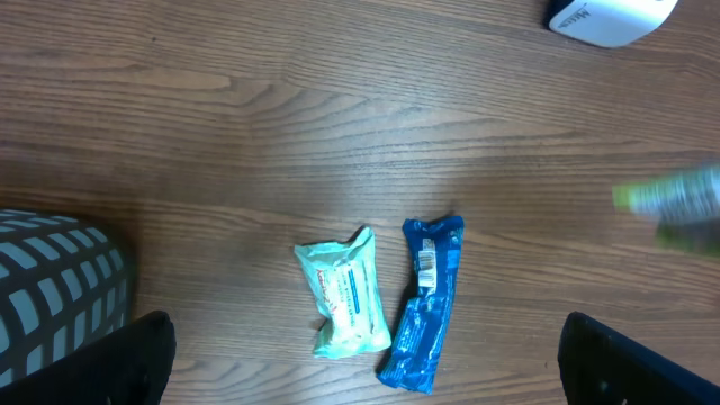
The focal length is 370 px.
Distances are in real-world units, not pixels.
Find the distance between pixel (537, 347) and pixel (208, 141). 42.4cm
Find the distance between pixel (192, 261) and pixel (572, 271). 41.3cm
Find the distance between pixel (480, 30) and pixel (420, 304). 28.3cm
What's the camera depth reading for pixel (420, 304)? 36.5cm
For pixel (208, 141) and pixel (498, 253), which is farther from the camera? Pixel (498, 253)
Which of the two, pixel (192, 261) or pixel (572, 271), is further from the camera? Pixel (572, 271)
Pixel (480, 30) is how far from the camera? 36.9cm
